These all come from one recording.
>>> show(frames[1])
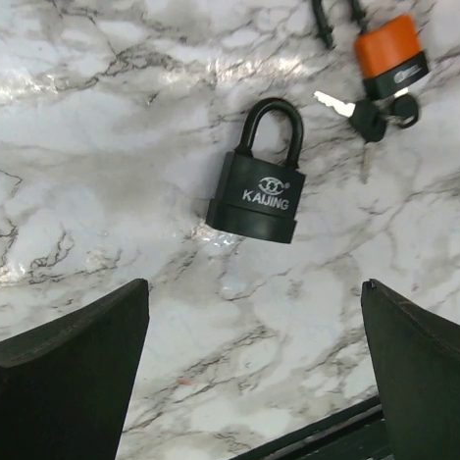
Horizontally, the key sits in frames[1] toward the right.
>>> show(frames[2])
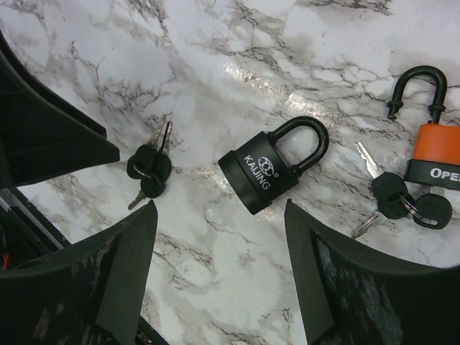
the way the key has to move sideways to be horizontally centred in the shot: left.
